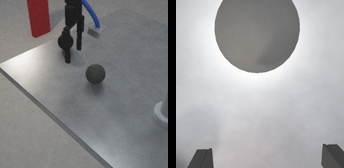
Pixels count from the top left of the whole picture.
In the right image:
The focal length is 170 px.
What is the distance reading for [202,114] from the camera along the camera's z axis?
0.622 feet

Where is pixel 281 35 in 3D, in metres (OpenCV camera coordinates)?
(0.013, -0.031, 0.114)

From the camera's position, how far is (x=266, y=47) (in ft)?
0.37

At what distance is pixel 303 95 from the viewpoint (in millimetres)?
189

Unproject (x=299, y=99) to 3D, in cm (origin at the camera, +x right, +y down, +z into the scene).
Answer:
(4.3, 1.8, 19.0)

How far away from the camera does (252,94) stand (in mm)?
187

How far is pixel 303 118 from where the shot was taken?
0.20 m

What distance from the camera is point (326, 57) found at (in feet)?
0.59

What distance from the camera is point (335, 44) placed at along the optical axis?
179mm

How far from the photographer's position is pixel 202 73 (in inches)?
7.09

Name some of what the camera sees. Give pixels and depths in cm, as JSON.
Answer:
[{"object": "ball", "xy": [257, 27], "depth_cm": 10.8}]
